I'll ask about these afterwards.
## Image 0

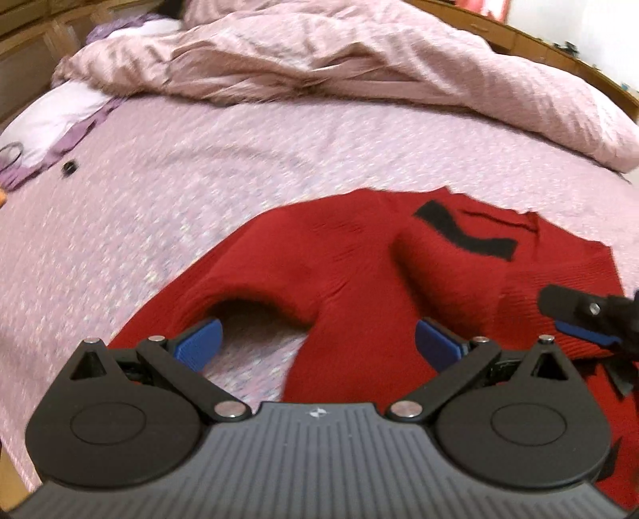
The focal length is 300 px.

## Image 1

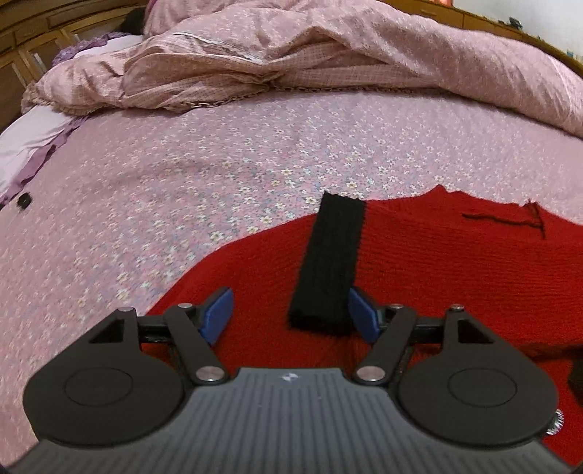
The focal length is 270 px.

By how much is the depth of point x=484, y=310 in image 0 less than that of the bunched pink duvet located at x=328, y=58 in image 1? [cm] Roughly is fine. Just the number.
21
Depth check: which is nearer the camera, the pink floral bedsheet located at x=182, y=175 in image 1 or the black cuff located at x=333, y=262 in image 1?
black cuff
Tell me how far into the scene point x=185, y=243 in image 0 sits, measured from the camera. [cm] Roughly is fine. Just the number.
28
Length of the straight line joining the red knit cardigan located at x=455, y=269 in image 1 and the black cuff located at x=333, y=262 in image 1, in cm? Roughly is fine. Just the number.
10
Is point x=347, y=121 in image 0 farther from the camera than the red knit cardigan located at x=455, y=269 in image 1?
yes
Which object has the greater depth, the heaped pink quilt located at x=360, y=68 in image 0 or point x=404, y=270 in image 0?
heaped pink quilt located at x=360, y=68 in image 0
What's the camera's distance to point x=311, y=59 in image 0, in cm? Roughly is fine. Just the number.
50
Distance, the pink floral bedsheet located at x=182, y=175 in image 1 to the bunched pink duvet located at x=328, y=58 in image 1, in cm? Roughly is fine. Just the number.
32
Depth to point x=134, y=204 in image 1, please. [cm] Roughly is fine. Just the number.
27
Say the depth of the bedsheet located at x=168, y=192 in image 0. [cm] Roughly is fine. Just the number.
34
